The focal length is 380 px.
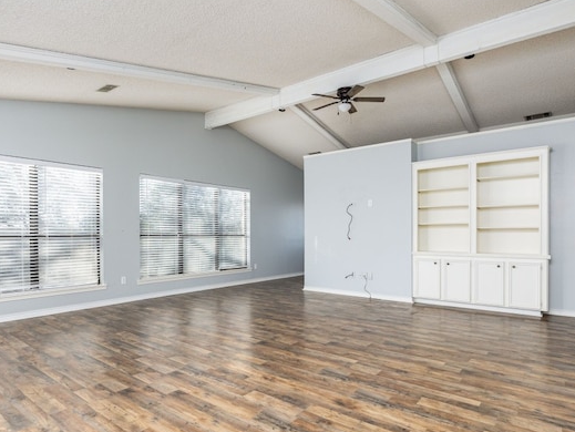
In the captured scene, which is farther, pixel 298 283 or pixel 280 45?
pixel 298 283

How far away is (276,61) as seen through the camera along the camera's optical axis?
497 cm

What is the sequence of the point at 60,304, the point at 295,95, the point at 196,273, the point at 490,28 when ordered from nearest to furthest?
the point at 490,28
the point at 60,304
the point at 295,95
the point at 196,273

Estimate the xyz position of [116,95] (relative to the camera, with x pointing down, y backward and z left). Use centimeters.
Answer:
(-171, -537, 245)

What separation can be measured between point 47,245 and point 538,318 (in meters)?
6.75

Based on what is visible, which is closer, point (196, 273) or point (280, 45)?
point (280, 45)

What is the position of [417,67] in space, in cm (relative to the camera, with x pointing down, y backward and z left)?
(-188, -495, -164)

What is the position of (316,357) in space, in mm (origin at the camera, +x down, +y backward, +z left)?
(1282, -3345, -257)

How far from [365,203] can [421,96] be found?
1.93 metres

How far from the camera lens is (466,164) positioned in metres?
5.69

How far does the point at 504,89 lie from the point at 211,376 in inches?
227

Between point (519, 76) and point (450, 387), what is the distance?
4684mm

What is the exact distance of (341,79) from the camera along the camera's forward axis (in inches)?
219

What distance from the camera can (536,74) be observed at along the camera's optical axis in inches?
212

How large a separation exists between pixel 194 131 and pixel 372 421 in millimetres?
6344

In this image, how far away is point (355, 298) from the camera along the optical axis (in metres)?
6.41

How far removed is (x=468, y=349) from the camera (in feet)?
11.8

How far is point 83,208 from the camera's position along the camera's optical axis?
5.64 meters

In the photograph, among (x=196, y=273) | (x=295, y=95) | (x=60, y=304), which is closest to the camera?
(x=60, y=304)

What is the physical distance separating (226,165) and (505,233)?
5259mm

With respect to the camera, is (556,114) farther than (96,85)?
Yes

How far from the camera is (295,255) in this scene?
977 cm

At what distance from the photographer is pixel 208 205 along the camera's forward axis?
25.1ft
